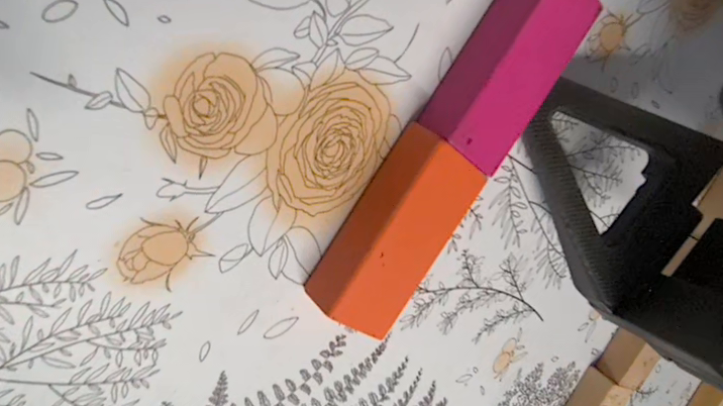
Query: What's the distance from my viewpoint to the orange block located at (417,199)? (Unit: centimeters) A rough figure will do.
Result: 20 centimeters.
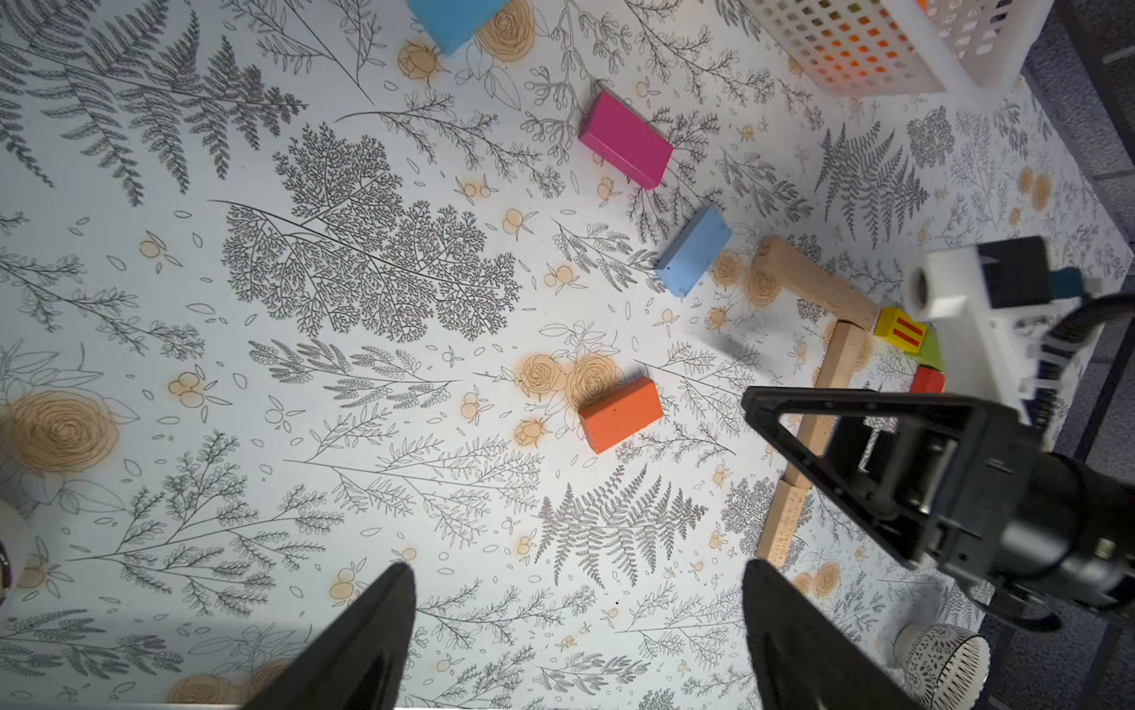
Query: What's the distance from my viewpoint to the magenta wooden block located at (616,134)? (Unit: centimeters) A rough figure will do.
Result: 26 centimeters.
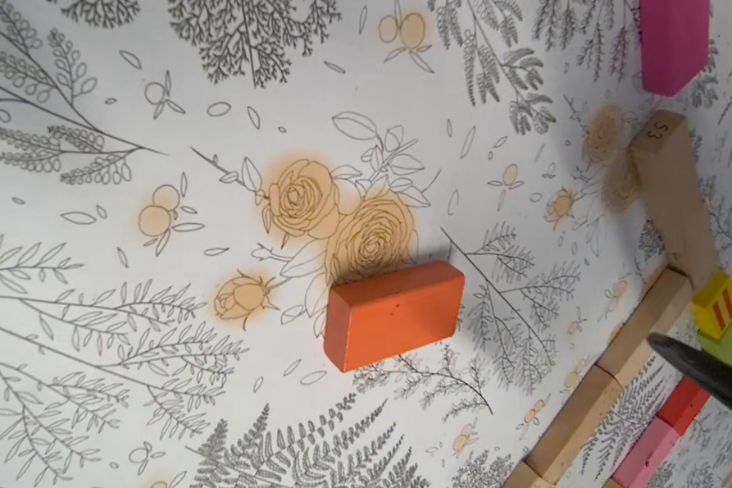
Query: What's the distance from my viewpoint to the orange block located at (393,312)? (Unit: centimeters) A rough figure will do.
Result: 22 centimeters.
